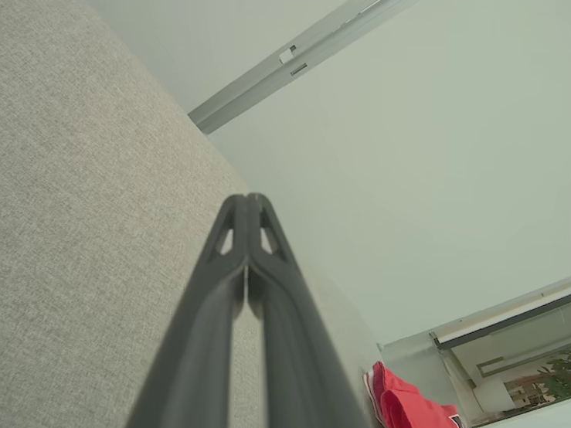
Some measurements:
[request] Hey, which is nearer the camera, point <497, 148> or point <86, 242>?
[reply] point <86, 242>
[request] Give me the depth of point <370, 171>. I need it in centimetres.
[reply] 91.0
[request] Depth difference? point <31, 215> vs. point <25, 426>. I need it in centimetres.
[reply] 3.6
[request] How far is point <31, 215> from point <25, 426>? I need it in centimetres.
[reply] 10.0
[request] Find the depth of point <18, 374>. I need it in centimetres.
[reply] 15.5
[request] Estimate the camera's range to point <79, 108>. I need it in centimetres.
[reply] 25.6
